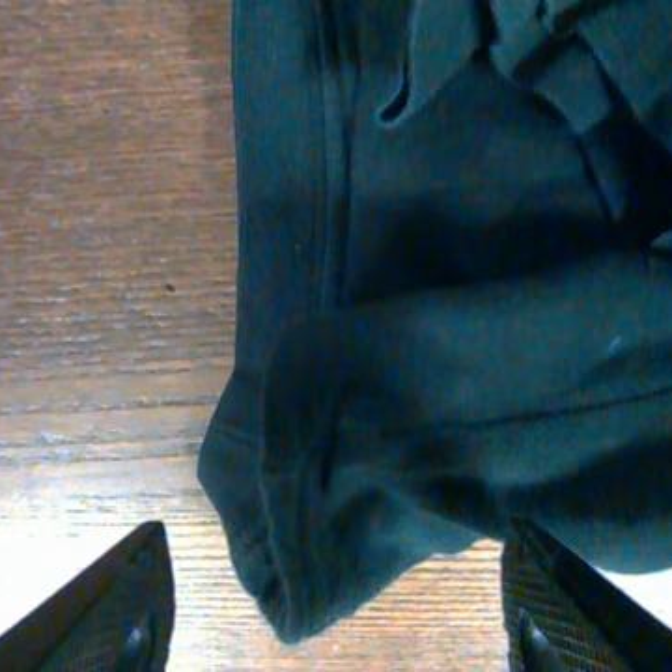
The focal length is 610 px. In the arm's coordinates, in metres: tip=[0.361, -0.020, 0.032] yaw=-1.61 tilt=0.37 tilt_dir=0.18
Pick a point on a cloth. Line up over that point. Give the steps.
Cloth: pixel (587, 316)
Where the gripper would land: (351, 475)
Error right in the image ≈ 0.048 m
Error up in the image ≈ 0.037 m
Image right, in the arm's axes = (cos(yaw), sin(yaw)) = (cos(-1.61), sin(-1.61)) = (-0.039, -0.999)
Image up, in the arm's axes = (-sin(yaw), cos(yaw)) = (0.999, -0.039)
Move = error right * image right + error up * image up = 0.048 * (-0.039, -0.999) + 0.037 * (0.999, -0.039) = (0.035, -0.049) m
Goal = tip + move = (0.361, -0.020) + (0.035, -0.049) = (0.396, -0.069) m
Distance to move = sqrt(0.035^2 + (-0.049)^2) = 0.060 m
Already lined up (within 0.02 m)? 0.060 >= 0.02, so no
